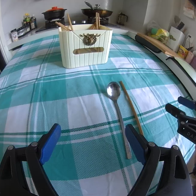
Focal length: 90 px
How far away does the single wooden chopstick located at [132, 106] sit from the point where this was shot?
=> 21.4 centimeters
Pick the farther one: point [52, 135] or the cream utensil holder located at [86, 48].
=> The cream utensil holder located at [86, 48]
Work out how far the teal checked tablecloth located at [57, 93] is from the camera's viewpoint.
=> 21.8 centimeters
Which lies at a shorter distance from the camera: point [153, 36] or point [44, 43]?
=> Point [44, 43]
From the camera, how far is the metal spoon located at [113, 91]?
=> 22.3 centimeters
